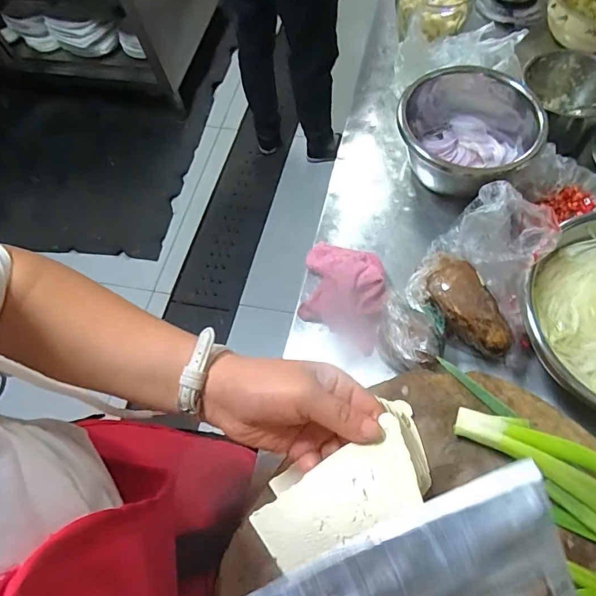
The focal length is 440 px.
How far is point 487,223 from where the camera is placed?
490mm

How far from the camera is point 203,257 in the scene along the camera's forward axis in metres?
1.644

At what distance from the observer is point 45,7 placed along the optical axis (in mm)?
1718

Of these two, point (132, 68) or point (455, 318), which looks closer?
point (455, 318)

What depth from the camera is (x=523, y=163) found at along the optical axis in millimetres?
579

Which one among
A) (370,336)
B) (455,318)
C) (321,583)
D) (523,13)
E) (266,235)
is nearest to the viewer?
(321,583)

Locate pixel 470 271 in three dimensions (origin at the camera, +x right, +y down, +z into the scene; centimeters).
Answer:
(22.4, -3.4, 53.9)

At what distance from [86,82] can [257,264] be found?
1.037 m

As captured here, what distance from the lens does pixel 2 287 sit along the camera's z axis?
31.5cm

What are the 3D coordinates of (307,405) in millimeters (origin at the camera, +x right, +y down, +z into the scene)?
(8, 67, 272)

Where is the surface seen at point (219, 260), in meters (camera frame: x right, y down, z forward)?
(-0.275, -0.138, 1.622)

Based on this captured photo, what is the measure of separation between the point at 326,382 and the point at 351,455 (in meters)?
0.050

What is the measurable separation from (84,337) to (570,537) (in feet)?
1.454

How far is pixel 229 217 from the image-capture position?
5.468ft

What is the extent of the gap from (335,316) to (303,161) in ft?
4.094

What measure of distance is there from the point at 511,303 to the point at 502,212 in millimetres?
116

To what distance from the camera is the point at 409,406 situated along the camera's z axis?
1.461 feet

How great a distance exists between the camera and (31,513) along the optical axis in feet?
0.643

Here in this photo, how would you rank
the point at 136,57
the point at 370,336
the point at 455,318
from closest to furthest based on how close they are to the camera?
the point at 455,318 < the point at 370,336 < the point at 136,57

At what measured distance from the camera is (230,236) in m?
1.629

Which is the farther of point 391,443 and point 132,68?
point 132,68

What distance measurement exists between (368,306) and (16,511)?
1.480 feet

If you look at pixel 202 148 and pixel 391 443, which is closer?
pixel 391 443
